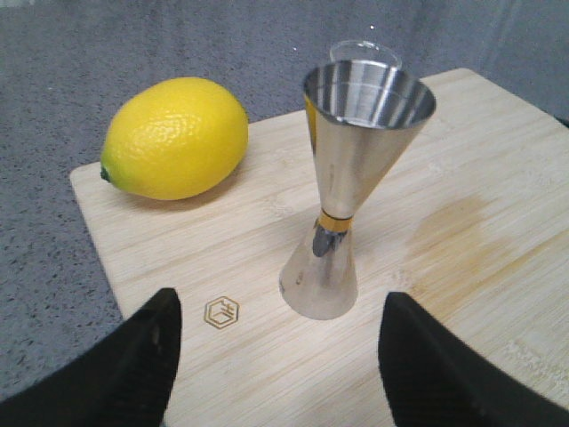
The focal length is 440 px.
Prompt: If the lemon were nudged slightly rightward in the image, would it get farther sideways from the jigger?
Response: no

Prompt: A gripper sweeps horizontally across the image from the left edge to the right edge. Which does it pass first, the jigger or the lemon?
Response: the lemon

